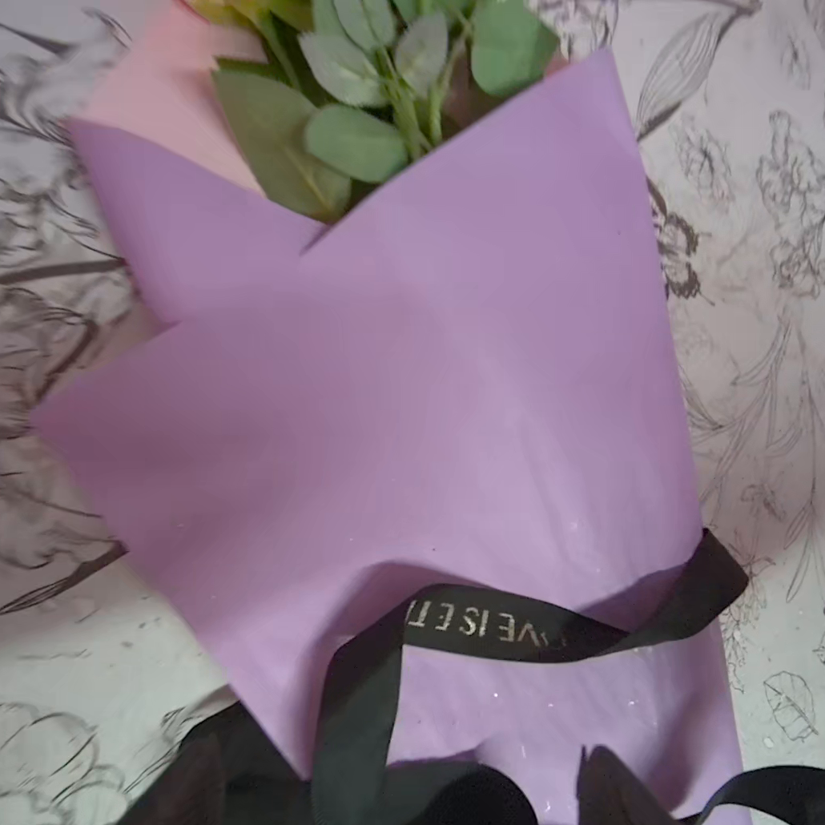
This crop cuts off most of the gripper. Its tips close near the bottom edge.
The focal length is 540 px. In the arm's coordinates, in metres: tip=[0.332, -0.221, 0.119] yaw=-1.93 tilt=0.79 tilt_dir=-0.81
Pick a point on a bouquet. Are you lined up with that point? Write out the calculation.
Bouquet: pixel (387, 465)
Where the gripper would land if lowered straight down: (276, 697)
Error right in the image ≈ 0.036 m
Error up in the image ≈ 0.075 m
Image right, in the arm's axes = (cos(yaw), sin(yaw)) = (cos(-1.93), sin(-1.93)) = (-0.352, -0.936)
Image up, in the arm's axes = (-sin(yaw), cos(yaw)) = (0.936, -0.352)
Move = error right · image right + error up · image up = 0.036 · (-0.352, -0.936) + 0.075 · (0.936, -0.352) = (0.058, -0.060) m
New position = tip + move = (0.332, -0.221) + (0.058, -0.060) = (0.390, -0.281) m
Length of the move = √(0.058² + (-0.060)²) = 0.083 m
Lined up (within 0.02 m)? 0.083 ≥ 0.02, so no
